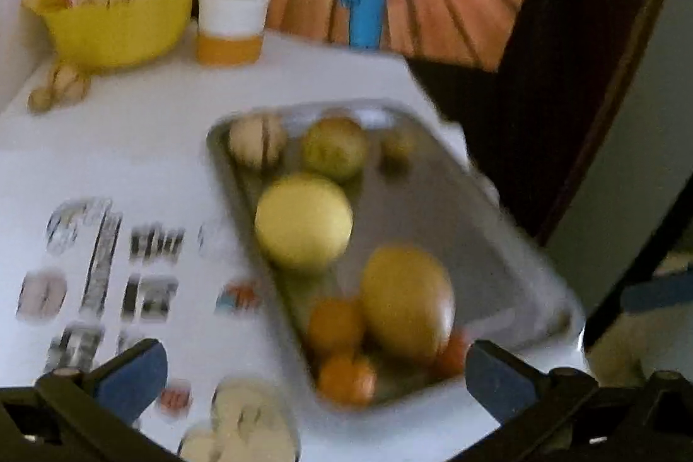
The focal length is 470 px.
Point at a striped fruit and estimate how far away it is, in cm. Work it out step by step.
Position in the image: (257, 141)
Edge pixels: (230, 150), (287, 134)
Apparent size = √((287 - 230)² + (150 - 134)²) = 59 px
Real size ≈ 4.8 cm
Depth = focal length · real size / apparent size = 470 · 4.8 / 59 = 38.2 cm
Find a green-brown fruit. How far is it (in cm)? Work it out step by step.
Position in the image: (335, 148)
Edge pixels: (303, 135), (366, 159)
Apparent size = √((366 - 303)² + (159 - 135)²) = 67 px
Real size ≈ 5.3 cm
Depth = focal length · real size / apparent size = 470 · 5.3 / 67 = 37.2 cm
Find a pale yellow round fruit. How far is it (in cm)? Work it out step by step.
Position in the image: (304, 223)
Edge pixels: (255, 212), (351, 234)
Apparent size = √((351 - 255)² + (234 - 212)²) = 98 px
Real size ≈ 6.1 cm
Depth = focal length · real size / apparent size = 470 · 6.1 / 98 = 29.3 cm
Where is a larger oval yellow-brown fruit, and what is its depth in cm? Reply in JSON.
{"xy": [407, 302], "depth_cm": 24.1}
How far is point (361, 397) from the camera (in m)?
0.227
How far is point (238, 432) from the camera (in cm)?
21.7
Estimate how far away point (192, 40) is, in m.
0.575
